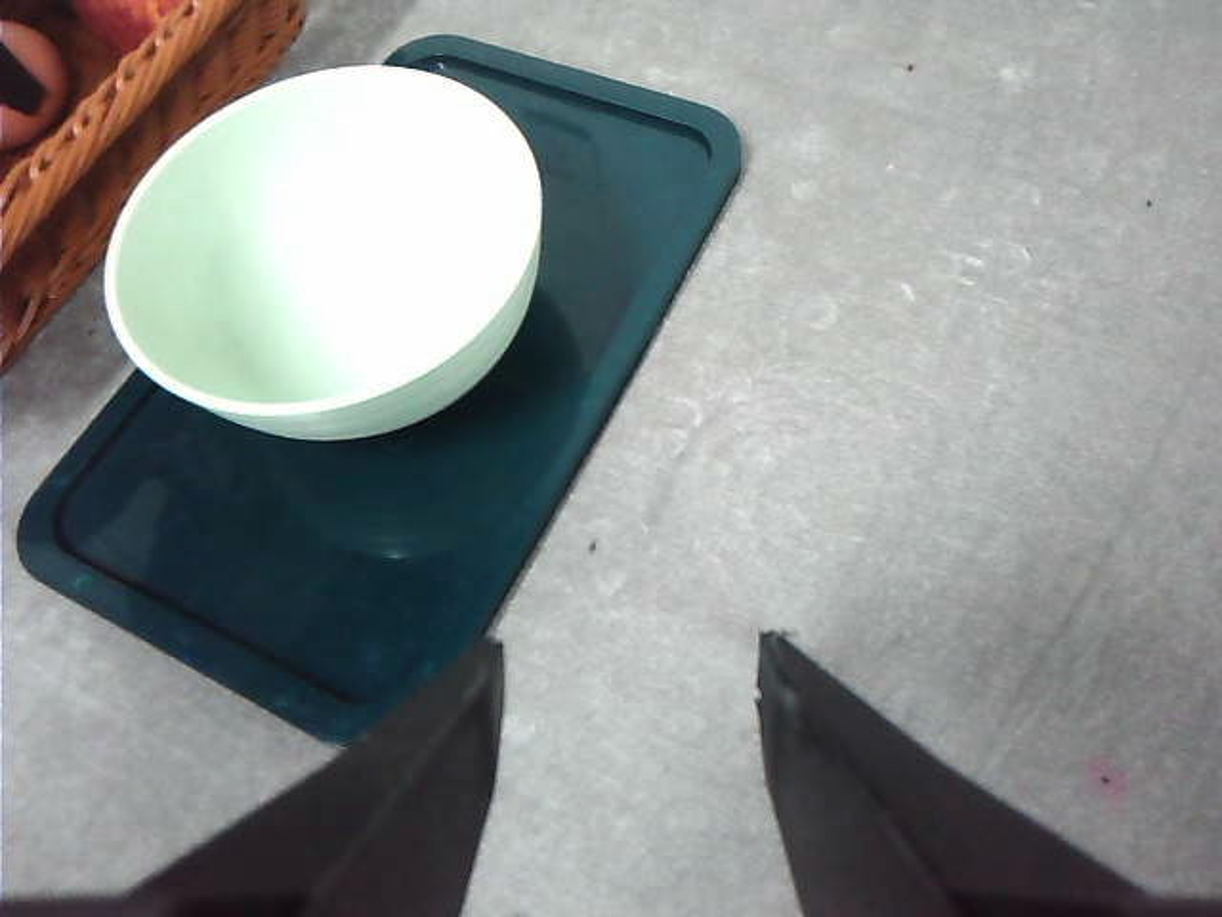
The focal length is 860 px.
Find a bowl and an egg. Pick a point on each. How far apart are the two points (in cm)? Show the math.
Bowl: at (325, 256), depth ≈ 31.3 cm
Egg: at (35, 75), depth ≈ 34.3 cm
Gap across the image ≈ 14.9 cm
Depth gap = 34.3 − 31.3 = 3.0 cm
Distance = √(gap across the image² + depth gap²) = √(14.9² + 3.0²) = 15.2 cm
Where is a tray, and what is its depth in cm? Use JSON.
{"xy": [316, 574], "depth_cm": 27.8}
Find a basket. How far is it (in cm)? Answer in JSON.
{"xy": [65, 186], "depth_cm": 28.8}
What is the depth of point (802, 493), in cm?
27.9
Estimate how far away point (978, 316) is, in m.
0.301
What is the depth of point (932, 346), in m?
0.297
